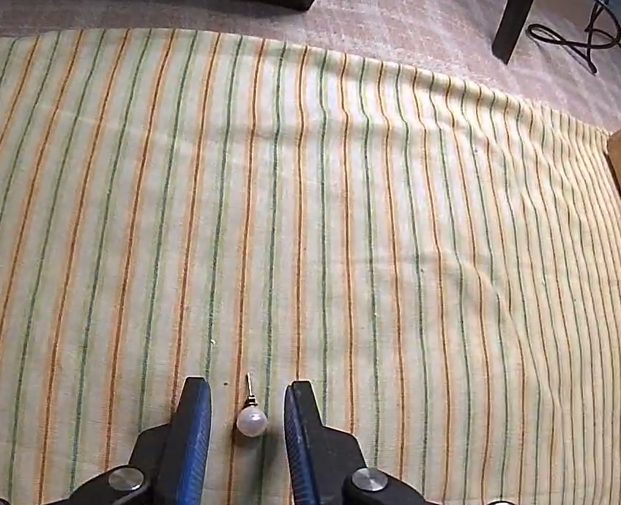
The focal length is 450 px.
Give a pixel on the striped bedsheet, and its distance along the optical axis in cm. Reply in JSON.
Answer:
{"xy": [23, 271], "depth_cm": 11.8}

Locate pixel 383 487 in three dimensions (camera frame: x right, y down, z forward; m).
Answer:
(0.015, 0.044, 0.077)

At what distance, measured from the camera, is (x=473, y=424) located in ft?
0.492

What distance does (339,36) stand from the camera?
21.0cm

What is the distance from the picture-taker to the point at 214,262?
0.462ft

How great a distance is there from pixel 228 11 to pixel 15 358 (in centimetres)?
17.6

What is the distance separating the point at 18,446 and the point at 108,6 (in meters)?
0.186

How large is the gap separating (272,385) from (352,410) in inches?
1.09

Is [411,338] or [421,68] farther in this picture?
[421,68]

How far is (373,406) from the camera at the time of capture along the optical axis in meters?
0.141

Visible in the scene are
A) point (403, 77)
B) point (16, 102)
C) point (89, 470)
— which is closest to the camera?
point (89, 470)

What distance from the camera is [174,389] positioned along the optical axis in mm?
122

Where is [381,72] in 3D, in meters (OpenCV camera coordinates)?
(0.036, -0.085, 0.200)

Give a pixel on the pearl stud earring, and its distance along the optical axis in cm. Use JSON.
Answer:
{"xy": [250, 421], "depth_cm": 12.4}

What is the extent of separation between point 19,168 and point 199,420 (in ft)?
0.341

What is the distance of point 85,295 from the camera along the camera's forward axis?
12.3 cm

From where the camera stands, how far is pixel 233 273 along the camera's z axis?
5.58 inches

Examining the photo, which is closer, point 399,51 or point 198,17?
point 198,17

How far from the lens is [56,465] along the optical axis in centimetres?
10.2
